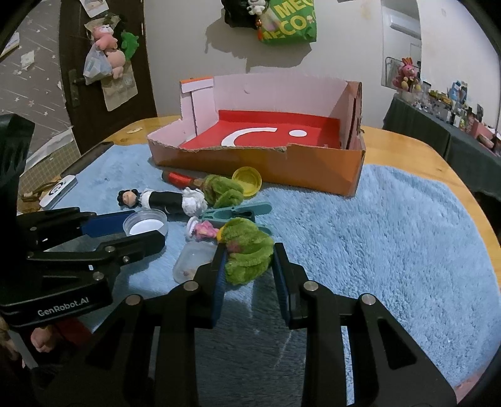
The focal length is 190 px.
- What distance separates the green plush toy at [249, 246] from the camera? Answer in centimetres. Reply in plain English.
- From the lens, the green plush toy at [249, 246] is about 10.6 centimeters away.
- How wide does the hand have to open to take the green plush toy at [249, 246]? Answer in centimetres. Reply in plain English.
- The green plush toy at [249, 246] has a width of 2.6 centimeters.
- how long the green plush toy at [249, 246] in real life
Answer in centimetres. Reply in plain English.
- The longest measurement of the green plush toy at [249, 246] is around 3.7 centimeters.
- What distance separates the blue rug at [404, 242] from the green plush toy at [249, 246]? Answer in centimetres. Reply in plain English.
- The real-world distance between the blue rug at [404, 242] and the green plush toy at [249, 246] is approximately 14.7 centimeters.
